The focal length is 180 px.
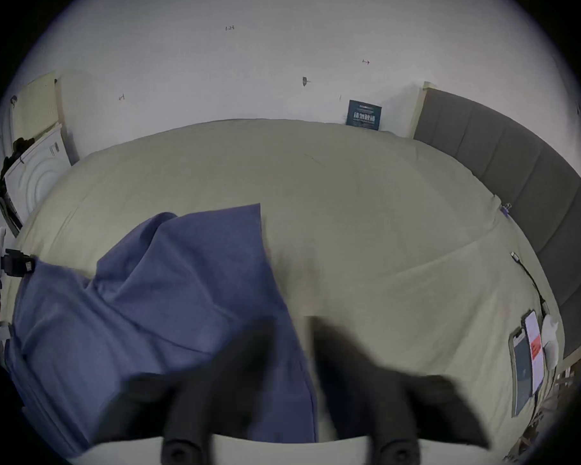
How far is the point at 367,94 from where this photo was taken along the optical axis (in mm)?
654

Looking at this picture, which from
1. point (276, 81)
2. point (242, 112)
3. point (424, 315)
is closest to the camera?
point (424, 315)

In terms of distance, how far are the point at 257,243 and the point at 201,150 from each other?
13.53 inches

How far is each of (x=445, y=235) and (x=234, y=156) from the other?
403 mm

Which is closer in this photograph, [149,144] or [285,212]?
[285,212]

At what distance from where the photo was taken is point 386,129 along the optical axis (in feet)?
2.52

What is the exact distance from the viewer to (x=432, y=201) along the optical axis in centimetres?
26.2

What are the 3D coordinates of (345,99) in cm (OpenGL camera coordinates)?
(25.1, 62.4, -68.0)

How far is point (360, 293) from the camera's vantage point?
14.9cm

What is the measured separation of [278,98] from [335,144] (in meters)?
0.49

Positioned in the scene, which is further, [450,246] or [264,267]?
[450,246]

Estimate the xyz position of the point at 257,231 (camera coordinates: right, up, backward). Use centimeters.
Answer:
(-3.3, 0.1, -18.0)

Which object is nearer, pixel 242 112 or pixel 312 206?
pixel 312 206

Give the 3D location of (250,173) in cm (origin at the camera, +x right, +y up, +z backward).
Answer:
(-6.7, 9.8, -28.8)

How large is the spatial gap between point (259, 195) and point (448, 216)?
1.025 feet

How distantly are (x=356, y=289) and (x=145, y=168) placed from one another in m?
0.48

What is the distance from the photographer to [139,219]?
0.20 metres

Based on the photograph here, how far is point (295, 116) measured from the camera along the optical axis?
29.13 inches

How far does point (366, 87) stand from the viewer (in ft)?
2.06

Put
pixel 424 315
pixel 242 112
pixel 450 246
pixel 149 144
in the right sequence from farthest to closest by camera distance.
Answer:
pixel 242 112, pixel 149 144, pixel 450 246, pixel 424 315

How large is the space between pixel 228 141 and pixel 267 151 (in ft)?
0.47

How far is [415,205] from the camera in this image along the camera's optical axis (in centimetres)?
24.8

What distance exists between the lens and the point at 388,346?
0.379ft
